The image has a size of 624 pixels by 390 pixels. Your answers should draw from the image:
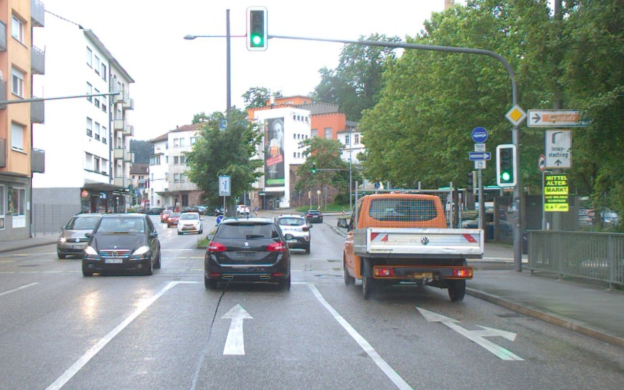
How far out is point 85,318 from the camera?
36.5 feet

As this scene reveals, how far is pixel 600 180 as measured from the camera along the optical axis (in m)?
20.7

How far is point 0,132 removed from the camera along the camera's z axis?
40930mm

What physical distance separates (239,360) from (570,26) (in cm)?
1367

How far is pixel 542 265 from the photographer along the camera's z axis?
18508 mm

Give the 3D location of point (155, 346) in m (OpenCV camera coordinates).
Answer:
(-1.77, 1.64, 8.84)

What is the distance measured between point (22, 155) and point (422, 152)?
84.0 feet

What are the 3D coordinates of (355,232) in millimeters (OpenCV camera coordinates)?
(892, 732, 16246)

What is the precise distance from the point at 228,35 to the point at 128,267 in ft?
76.5

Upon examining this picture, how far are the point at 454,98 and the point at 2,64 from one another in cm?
2342

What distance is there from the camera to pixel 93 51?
69.3 metres

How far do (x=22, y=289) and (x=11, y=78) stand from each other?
28.3 m

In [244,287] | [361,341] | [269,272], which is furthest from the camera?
[244,287]

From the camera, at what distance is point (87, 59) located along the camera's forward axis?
66819mm

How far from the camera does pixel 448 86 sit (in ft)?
131

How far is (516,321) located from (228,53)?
32.1m

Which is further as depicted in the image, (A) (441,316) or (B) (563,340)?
(A) (441,316)

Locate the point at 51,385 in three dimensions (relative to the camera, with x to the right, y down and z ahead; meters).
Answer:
(-2.23, 1.55, 6.62)

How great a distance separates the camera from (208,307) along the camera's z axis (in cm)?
1270

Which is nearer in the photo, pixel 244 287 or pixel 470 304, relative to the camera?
pixel 470 304

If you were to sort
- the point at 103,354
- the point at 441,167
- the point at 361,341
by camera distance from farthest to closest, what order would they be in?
the point at 441,167
the point at 361,341
the point at 103,354

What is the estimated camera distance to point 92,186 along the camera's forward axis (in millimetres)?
65551

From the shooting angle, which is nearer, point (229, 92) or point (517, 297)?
point (517, 297)
